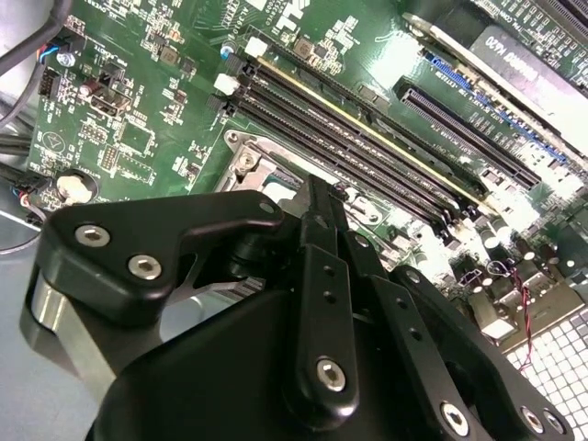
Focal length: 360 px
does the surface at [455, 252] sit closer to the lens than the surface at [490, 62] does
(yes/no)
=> No
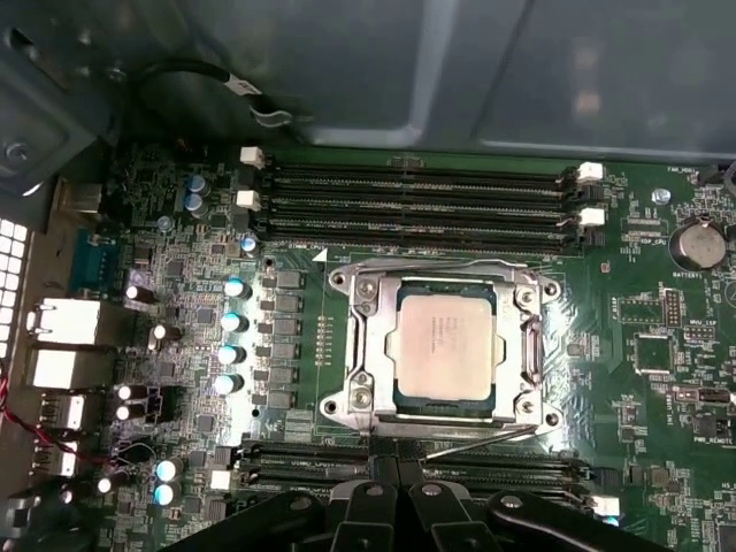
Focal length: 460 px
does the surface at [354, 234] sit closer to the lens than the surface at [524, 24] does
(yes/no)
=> No
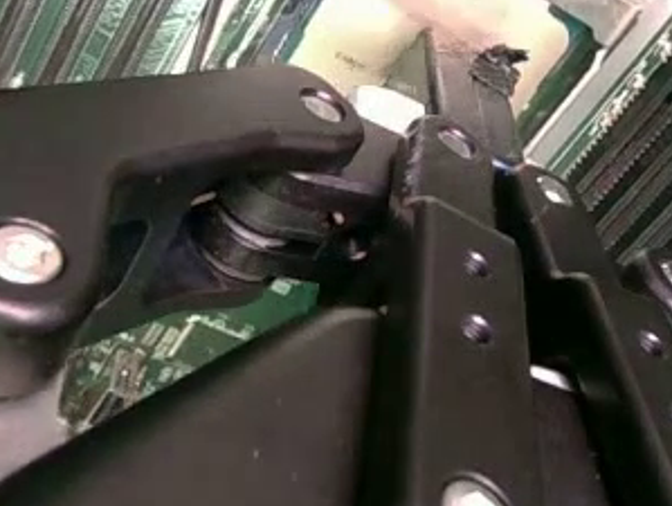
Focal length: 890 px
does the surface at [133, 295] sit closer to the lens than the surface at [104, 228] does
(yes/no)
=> No
